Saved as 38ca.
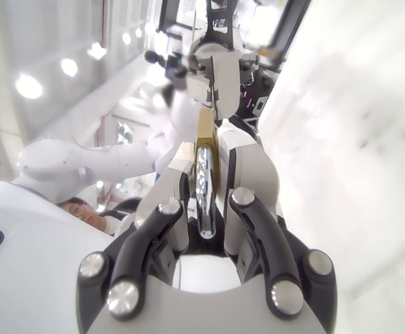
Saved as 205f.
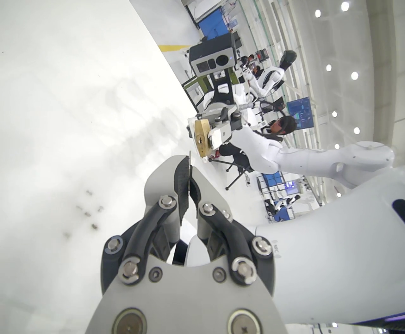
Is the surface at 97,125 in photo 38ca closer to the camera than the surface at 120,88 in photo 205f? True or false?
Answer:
False.
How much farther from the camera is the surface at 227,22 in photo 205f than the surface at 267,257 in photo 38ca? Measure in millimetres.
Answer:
4008 mm.
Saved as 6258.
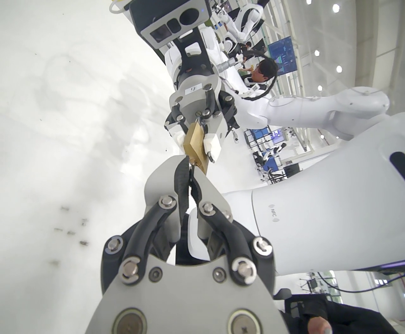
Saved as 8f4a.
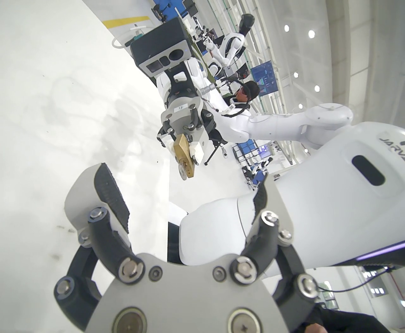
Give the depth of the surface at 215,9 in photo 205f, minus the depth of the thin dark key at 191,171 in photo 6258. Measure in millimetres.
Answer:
3777 mm.
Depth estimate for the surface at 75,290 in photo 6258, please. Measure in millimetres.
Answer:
Roughly 148 mm.
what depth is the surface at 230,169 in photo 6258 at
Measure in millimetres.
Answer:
Roughly 3006 mm.
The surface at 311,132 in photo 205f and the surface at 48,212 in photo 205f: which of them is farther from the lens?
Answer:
The surface at 311,132 in photo 205f.
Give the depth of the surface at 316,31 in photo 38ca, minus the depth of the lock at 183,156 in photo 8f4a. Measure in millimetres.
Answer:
216 mm.
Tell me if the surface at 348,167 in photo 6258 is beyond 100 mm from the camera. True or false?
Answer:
True.
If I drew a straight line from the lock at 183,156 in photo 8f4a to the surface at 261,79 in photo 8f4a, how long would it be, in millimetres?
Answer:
Roughly 6079 mm.
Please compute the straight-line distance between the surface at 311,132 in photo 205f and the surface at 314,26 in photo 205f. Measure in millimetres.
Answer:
Roughly 3094 mm.
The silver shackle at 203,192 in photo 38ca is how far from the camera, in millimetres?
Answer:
Roughly 99 mm.
